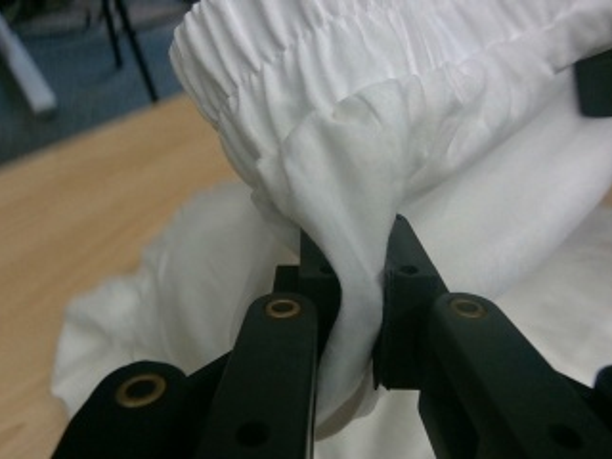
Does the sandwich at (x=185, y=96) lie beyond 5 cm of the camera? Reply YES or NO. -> There isn't a sandwich in this view.
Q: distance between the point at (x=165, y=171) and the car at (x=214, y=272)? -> I can't tell, because I don't see any car.
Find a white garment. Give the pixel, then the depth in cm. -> (x=385, y=142), 9.1 cm
